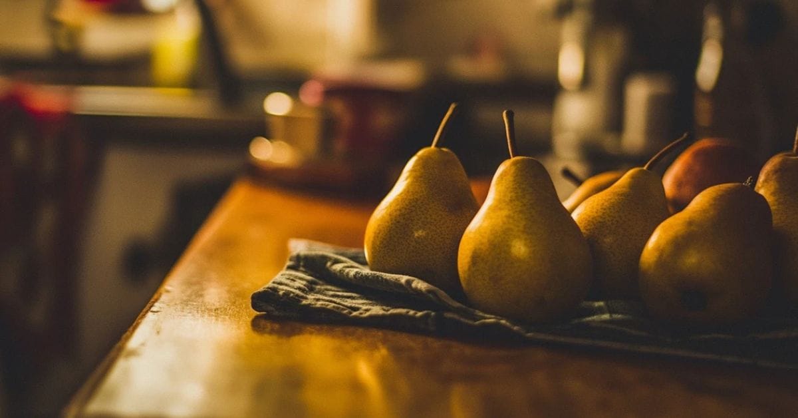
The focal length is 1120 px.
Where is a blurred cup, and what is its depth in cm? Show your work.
Location: (648, 112)
Edge pixels: (641, 155), (654, 72)
Apparent span = sqrt((654 - 641)^2 + (155 - 72)^2) = 84 px
Physical span ≈ 9.7 cm
Distance = focal length * physical span / apparent span = 1120 * 9.7 / 84 = 129.3 cm
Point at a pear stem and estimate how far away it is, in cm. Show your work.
Location: (665, 151)
Edge pixels: (643, 168), (687, 132)
Apparent span = sqrt((687 - 643)^2 + (168 - 132)^2) = 57 px
Physical span ≈ 3.6 cm
Distance = focal length * physical span / apparent span = 1120 * 3.6 / 57 = 70.7 cm
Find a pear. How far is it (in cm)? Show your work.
Location: (523, 246)
Edge pixels: (508, 110), (532, 321)
Apparent span = sqrt((532 - 508)^2 + (321 - 110)^2) = 212 px
Physical span ≈ 12.2 cm
Distance = focal length * physical span / apparent span = 1120 * 12.2 / 212 = 64.5 cm
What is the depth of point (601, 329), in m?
0.640
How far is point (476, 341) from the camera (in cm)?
64.2
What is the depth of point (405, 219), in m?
0.692
